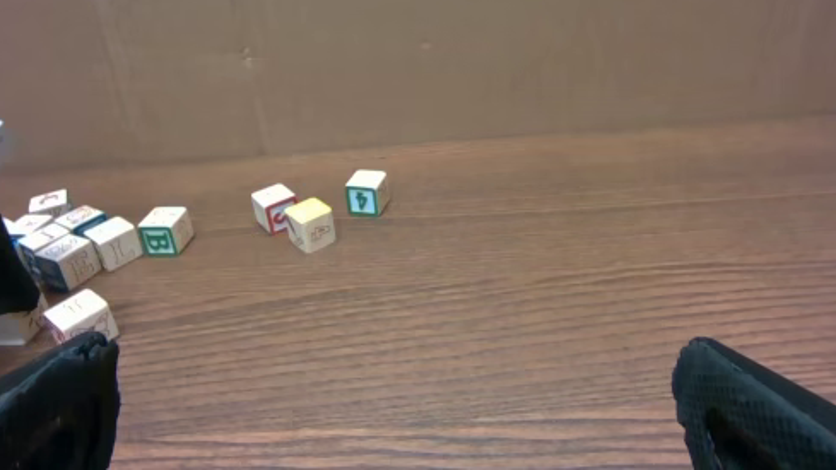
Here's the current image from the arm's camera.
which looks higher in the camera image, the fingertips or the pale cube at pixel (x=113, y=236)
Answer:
The pale cube at pixel (x=113, y=236) is higher in the camera image.
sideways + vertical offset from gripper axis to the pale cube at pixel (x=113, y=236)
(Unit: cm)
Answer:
To line the gripper up with the pale cube at pixel (x=113, y=236) in its own frame, it should move 24.3 cm left and 17.2 cm down.
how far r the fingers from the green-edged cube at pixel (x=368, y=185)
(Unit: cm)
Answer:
About 39.7 cm.
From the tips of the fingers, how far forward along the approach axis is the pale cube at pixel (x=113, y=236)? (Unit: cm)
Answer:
Roughly 30.8 cm ahead of the tips.
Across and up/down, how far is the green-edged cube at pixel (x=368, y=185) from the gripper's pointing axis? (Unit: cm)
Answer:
It's 4.0 cm left and 15.2 cm down in the gripper's frame.
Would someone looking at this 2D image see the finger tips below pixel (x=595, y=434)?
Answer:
No.
